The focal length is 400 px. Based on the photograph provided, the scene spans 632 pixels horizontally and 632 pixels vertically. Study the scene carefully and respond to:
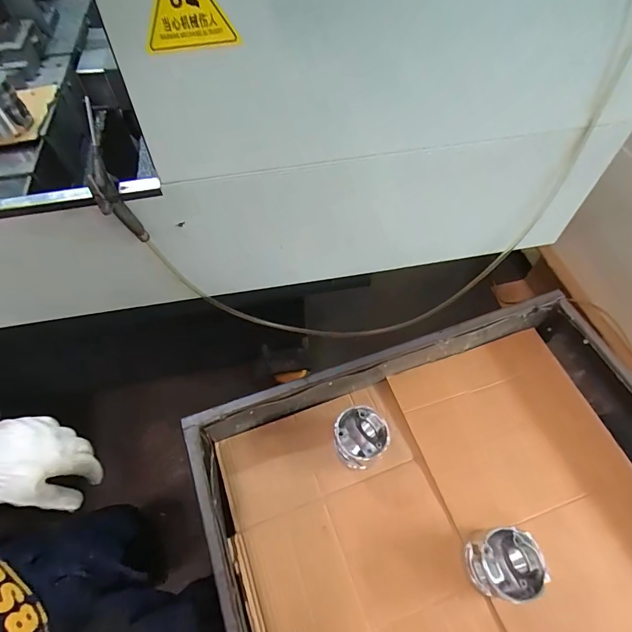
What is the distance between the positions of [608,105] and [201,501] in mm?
877

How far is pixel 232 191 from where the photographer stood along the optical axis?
616 millimetres

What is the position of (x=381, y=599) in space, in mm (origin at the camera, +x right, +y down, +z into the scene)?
(105, 455, 634)

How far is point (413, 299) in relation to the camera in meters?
0.961

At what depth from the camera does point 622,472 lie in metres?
0.695

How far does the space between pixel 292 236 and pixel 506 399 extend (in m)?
0.526

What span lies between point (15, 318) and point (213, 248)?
0.427m

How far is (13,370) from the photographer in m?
1.252

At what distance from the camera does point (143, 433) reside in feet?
4.519

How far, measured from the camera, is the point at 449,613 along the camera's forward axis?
61.2cm

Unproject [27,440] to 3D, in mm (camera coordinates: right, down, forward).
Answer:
(-298, 128, 408)

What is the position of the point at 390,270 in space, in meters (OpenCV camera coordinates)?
(0.167, -0.101, 0.889)

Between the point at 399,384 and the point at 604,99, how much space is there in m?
0.576

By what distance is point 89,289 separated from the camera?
75.0 cm

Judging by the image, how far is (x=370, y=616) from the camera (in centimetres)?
62.6

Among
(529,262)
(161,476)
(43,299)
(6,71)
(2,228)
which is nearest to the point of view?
(2,228)

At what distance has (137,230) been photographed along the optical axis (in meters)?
0.630

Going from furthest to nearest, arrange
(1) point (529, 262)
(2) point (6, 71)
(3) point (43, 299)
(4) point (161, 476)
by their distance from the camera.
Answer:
(1) point (529, 262) > (4) point (161, 476) > (2) point (6, 71) > (3) point (43, 299)

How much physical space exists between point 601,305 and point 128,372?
5.142 feet

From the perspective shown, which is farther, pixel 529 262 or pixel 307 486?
pixel 529 262

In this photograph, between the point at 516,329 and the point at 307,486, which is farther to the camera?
the point at 516,329

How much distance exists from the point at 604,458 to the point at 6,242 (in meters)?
1.087

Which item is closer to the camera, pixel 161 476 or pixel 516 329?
pixel 516 329
